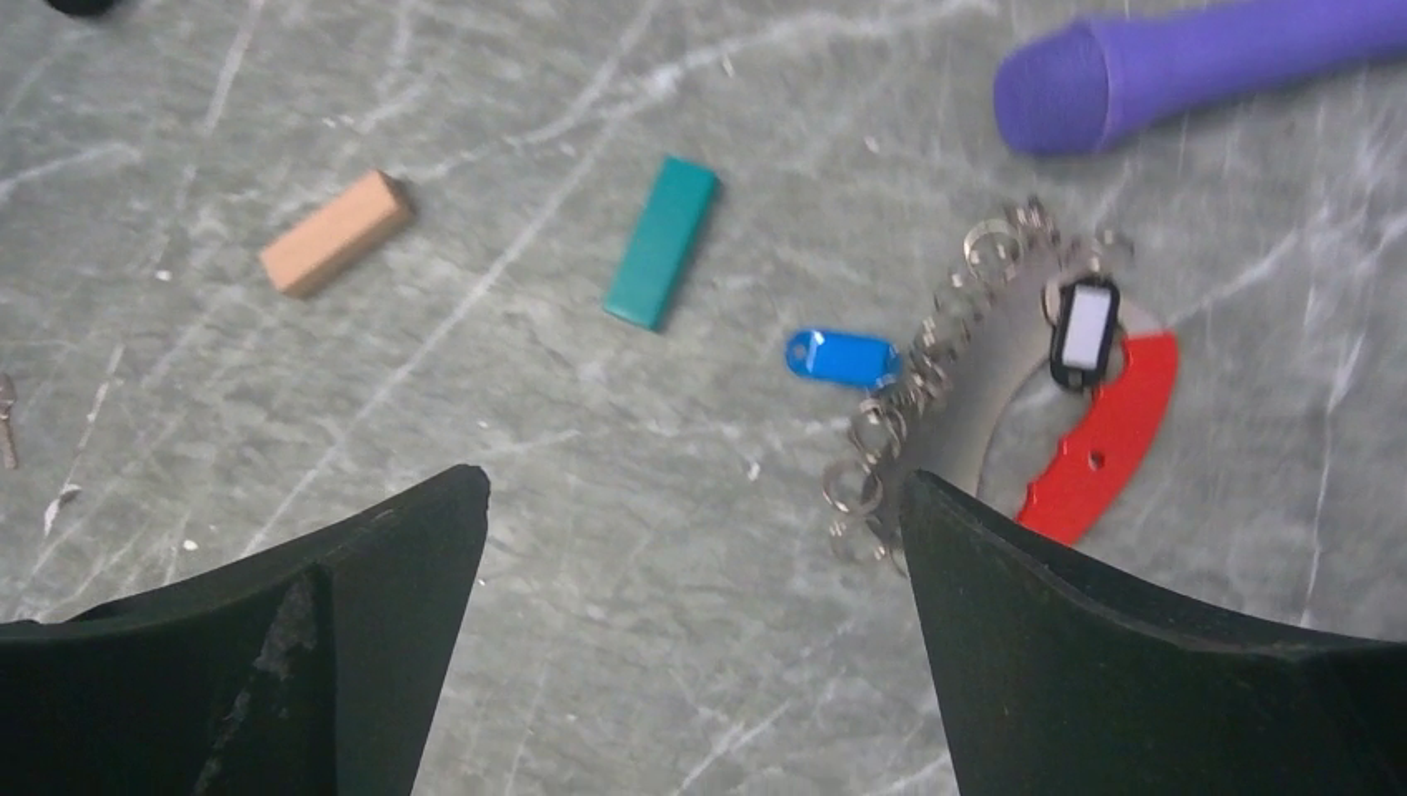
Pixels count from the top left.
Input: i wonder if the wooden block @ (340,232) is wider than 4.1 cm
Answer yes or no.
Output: No.
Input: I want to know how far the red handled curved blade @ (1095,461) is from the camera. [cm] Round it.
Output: Roughly 29 cm.
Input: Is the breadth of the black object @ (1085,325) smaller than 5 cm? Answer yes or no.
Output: Yes.
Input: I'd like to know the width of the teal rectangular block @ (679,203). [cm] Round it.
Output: Roughly 3 cm.
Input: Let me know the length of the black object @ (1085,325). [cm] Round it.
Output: Roughly 5 cm.
